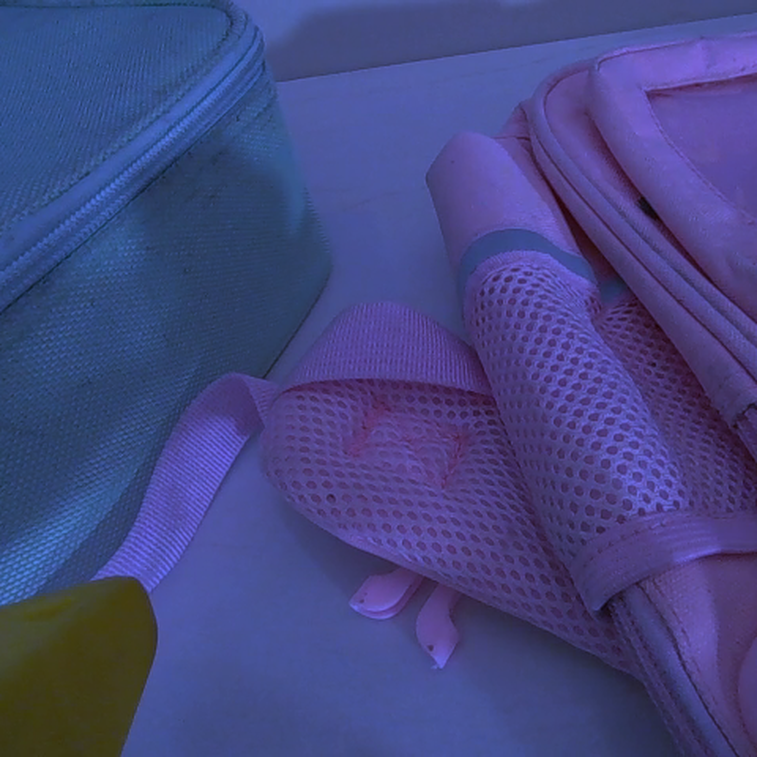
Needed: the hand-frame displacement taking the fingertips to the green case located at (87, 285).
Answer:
9 cm to the left, 3 cm up, 7 cm forward
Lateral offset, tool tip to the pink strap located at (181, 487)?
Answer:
8 cm to the left
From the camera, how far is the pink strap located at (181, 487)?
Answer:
17 cm
